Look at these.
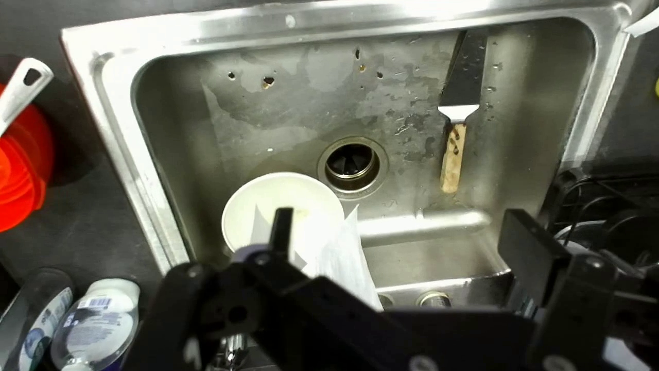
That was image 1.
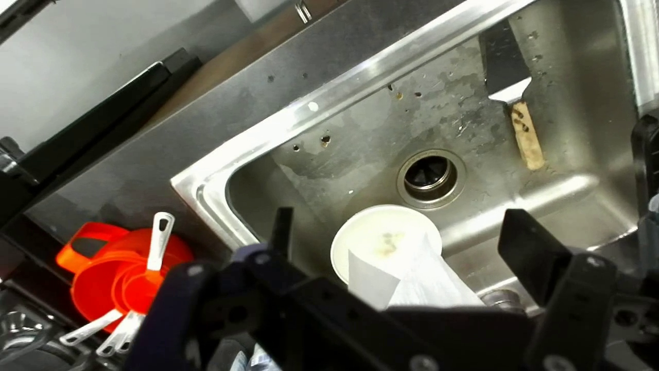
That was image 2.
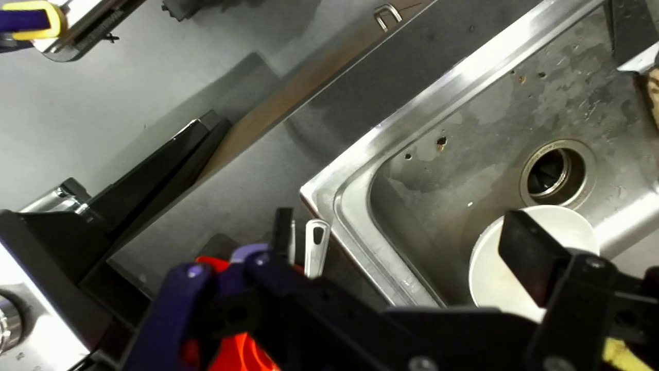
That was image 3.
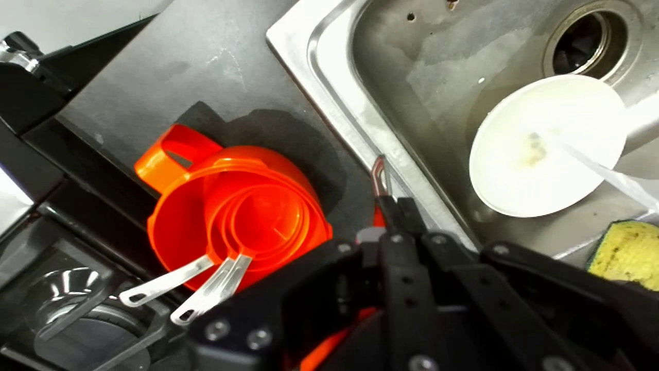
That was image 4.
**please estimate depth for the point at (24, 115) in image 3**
approximately 114.9 centimeters

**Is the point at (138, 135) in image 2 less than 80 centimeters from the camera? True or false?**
true

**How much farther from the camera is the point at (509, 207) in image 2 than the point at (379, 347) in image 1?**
56.7 centimeters

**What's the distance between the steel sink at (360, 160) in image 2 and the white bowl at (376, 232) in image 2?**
approximately 12.2 centimeters

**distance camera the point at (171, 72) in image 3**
approximately 114.5 centimeters

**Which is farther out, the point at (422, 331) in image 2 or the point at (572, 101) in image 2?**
the point at (572, 101) in image 2

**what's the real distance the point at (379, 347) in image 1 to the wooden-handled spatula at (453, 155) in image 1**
approximately 53.5 centimeters

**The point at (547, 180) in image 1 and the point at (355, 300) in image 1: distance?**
approximately 47.7 centimeters

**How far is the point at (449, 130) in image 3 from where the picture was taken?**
approximately 49.4 centimeters

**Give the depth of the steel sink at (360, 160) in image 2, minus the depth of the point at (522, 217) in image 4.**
12.3 centimeters

